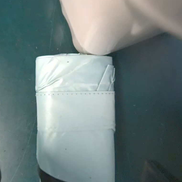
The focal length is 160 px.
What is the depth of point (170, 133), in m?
0.18
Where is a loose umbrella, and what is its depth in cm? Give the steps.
Location: (75, 120)
Opposite edges: (36, 143), (114, 143)
Span in pixels = 114 - 36 = 78 px
True span ≈ 6.7 cm
Depth = focal length * true span / span in pixels = 160 * 6.7 / 78 = 13.7 cm
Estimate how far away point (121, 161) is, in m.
0.17
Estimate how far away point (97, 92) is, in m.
0.14
